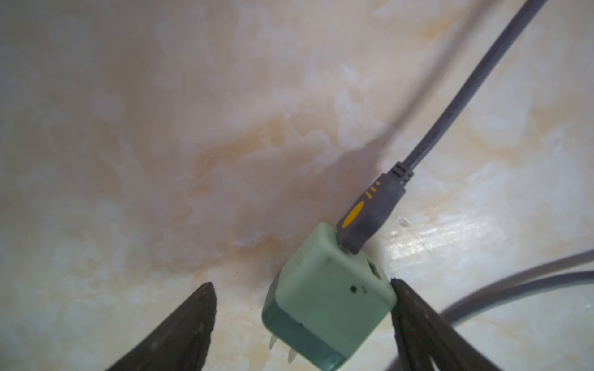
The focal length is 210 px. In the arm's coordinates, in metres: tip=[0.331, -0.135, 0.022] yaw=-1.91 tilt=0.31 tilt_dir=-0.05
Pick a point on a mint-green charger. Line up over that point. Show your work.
Mint-green charger: at (331, 295)
Spot straight below the gripper: (299, 295)
Gap right in the picture ≈ 0.012 m
Gap up in the picture ≈ 0.013 m
Picture right, in the arm's axes = (cos(yaw), sin(yaw)) = (cos(-1.91), sin(-1.91)) = (-0.333, -0.943)
Picture up, in the arm's axes = (-sin(yaw), cos(yaw)) = (0.943, -0.333)
Move = gap right * picture right + gap up * picture up = 0.012 * (-0.333, -0.943) + 0.013 * (0.943, -0.333) = (0.008, -0.016) m
Target = tip + move = (0.331, -0.135) + (0.008, -0.016) = (0.339, -0.151) m
Distance to move = sqrt(0.008^2 + (-0.016)^2) = 0.018 m
Lined up to begin with (within 0.02 m)? 0.018 < 0.02, so yes
